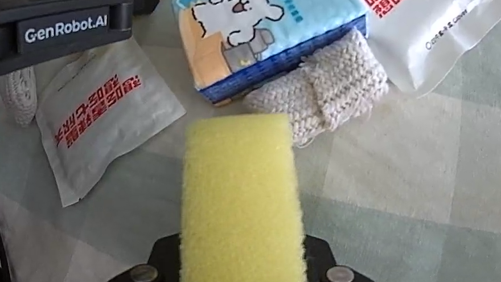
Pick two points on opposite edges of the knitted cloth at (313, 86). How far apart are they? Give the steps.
Actual size ≈ 2.7 cm
Edges: (300, 63), (338, 127)
Size in pixels = √((338 - 300)² + (127 - 63)²) = 74 px
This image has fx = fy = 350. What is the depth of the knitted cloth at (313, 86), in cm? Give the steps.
Depth = focal length × actual size / size in pixels = 350 × 2.7 / 74 = 12.8 cm
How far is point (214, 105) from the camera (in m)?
0.153
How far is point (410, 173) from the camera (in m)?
0.123
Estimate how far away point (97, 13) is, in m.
0.107
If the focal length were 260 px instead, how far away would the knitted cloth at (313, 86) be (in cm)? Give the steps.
Depth = focal length × actual size / size in pixels = 260 × 2.7 / 74 = 9.5 cm
